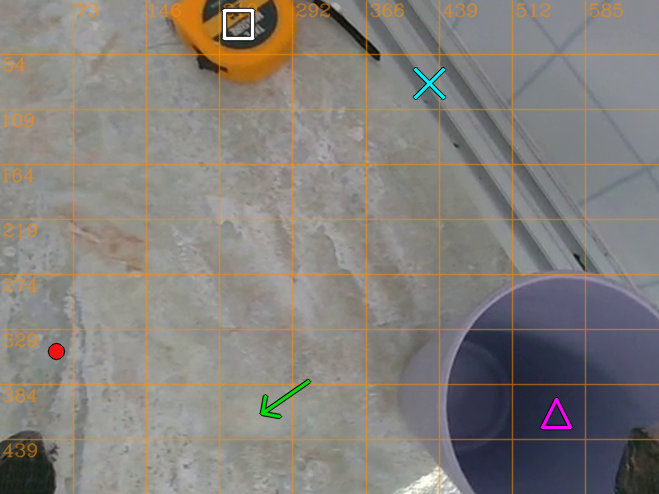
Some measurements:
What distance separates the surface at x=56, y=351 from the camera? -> About 0.292 m.
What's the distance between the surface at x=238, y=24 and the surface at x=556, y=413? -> Estimated: 0.252 m.
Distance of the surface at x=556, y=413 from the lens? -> Around 0.262 m.
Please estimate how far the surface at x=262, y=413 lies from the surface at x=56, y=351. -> roughly 0.109 m
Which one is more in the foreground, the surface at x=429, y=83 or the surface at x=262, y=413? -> Pretty sure it's the surface at x=262, y=413.
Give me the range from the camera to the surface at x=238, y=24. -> I'd estimate 0.315 m.
